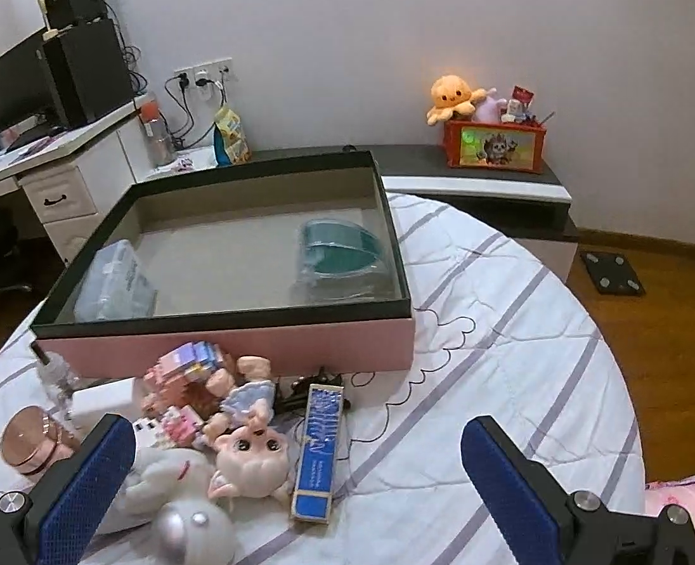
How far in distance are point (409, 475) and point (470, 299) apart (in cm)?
14.9

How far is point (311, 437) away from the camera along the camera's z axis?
19.9cm

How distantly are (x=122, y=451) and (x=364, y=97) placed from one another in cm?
139.4

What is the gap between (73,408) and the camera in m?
0.194

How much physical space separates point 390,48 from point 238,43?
530mm

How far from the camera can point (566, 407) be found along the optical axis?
21.4cm

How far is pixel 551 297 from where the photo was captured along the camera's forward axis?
0.291 meters

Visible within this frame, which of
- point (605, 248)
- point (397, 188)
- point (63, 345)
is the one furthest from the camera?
point (605, 248)

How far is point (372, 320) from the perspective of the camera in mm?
223

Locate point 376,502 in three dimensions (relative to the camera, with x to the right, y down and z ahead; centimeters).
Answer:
(1.8, 11.5, 18.3)

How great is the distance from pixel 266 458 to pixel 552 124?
1.511 m

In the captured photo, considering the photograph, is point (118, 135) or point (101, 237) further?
point (118, 135)

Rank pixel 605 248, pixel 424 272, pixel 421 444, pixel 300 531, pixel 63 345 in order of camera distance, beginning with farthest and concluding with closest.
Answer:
pixel 605 248 > pixel 424 272 > pixel 63 345 > pixel 421 444 > pixel 300 531

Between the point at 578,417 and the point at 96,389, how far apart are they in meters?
0.309

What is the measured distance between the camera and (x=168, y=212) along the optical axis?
41.5cm

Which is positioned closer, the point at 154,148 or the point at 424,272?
the point at 424,272

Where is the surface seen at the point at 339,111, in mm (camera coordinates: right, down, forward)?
(-14, -619, 1325)

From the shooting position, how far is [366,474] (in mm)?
197

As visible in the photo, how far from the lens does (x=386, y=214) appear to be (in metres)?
0.310

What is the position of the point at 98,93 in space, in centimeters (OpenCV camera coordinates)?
(-83.6, -68.6, 104.9)

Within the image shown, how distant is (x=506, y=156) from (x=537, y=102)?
0.319 meters

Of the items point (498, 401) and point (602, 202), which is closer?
point (498, 401)

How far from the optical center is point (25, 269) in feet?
5.043
